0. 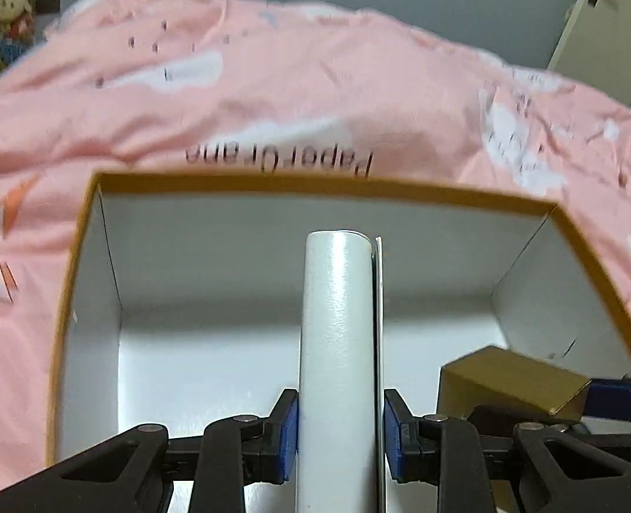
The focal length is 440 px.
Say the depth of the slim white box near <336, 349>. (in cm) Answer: I'd say 14.1 centimetres.
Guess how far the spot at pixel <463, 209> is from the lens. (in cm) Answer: Estimated at 26.8 centimetres.
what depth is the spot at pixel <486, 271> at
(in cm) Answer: Its depth is about 32.5 centimetres.
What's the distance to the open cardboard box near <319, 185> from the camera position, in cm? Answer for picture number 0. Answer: I'd estimate 23.4 centimetres.
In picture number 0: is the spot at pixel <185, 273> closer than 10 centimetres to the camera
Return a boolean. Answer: false
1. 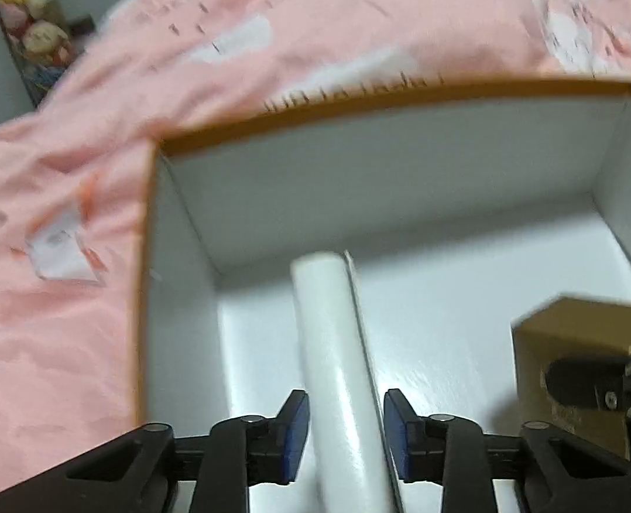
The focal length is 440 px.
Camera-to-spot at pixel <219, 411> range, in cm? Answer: About 20.6 centimetres from the camera.
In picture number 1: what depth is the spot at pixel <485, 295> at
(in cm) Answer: About 26.1 centimetres from the camera.
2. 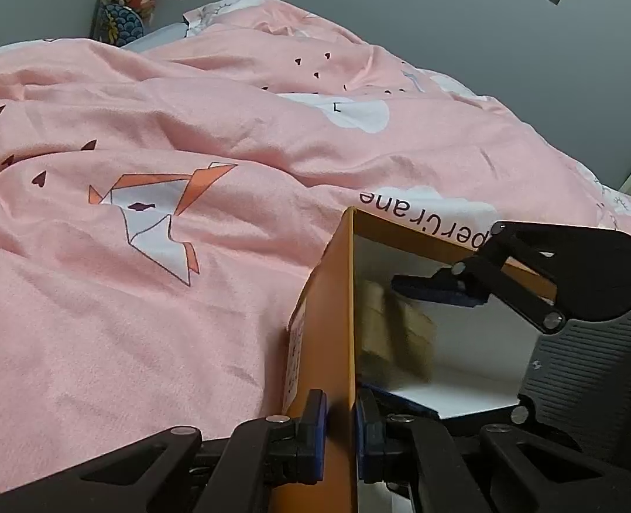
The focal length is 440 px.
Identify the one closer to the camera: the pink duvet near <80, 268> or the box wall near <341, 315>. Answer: the box wall
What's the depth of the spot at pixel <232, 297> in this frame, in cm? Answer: Somewhere near 26.7 centimetres.
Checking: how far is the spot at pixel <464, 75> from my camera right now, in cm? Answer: Looks like 172.6 centimetres.
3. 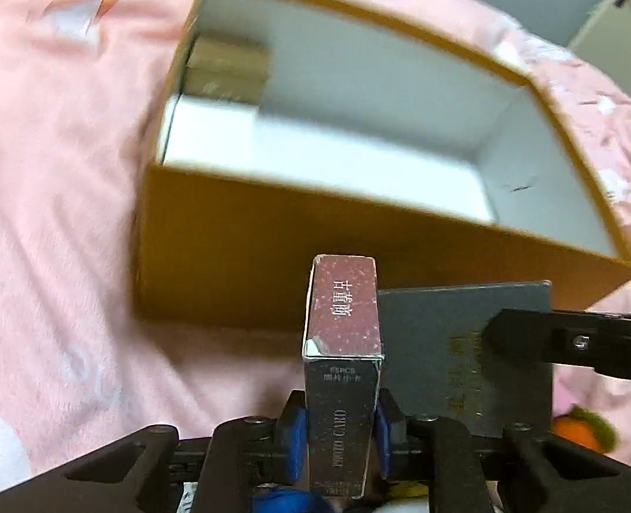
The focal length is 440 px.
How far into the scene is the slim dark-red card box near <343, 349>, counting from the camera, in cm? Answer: About 11.6 centimetres from the camera.
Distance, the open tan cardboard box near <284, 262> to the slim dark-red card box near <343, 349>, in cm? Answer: About 8.1 centimetres apart.
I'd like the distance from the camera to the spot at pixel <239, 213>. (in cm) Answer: Looks like 16.2 centimetres.
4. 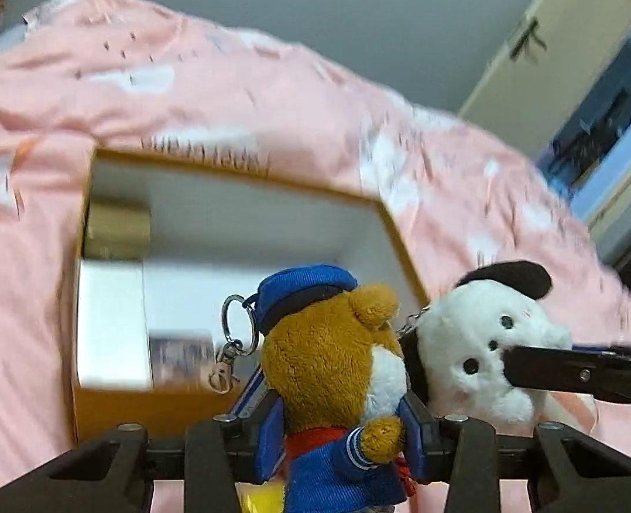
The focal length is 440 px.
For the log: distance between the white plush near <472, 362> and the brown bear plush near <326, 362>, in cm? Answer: Around 9.3 centimetres.
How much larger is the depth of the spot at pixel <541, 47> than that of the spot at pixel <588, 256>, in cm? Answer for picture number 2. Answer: My estimate is 142.6 centimetres.
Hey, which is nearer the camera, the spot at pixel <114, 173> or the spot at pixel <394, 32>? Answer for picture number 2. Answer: Closer: the spot at pixel <114, 173>
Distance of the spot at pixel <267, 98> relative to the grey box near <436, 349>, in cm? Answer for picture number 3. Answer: Close to 27.2 centimetres.
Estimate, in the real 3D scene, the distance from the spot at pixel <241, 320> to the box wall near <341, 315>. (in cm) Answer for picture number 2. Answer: Around 10.2 centimetres, point to point.
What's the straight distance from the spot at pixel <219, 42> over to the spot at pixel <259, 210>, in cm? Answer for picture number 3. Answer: I'd say 20.1 centimetres.
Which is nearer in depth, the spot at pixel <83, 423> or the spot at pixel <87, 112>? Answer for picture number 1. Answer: the spot at pixel <83, 423>
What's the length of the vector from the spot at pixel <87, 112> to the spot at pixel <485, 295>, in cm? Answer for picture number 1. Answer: Around 37.4 centimetres, point to point.
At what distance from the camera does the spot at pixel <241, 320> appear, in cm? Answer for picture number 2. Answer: The spot at pixel <241, 320> sits about 25.7 centimetres away.
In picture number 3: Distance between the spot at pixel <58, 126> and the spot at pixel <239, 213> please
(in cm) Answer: 16.2 centimetres or so.
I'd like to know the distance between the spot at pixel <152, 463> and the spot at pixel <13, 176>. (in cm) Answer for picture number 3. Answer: It's about 19.2 centimetres.
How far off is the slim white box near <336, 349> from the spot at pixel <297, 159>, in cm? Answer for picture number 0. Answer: Approximately 27.9 centimetres.
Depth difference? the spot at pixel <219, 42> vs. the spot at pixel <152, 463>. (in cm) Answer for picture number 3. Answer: My estimate is 21.8 centimetres.
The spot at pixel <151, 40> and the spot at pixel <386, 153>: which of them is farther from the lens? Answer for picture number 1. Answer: My answer is the spot at pixel <151, 40>.
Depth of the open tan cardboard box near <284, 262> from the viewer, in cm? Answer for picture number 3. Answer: The open tan cardboard box near <284, 262> sits about 19.0 centimetres away.
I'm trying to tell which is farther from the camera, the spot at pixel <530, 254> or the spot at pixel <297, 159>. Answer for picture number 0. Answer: That would be the spot at pixel <297, 159>.
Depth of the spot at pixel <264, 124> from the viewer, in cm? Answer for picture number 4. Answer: It's roughly 57.5 centimetres from the lens.
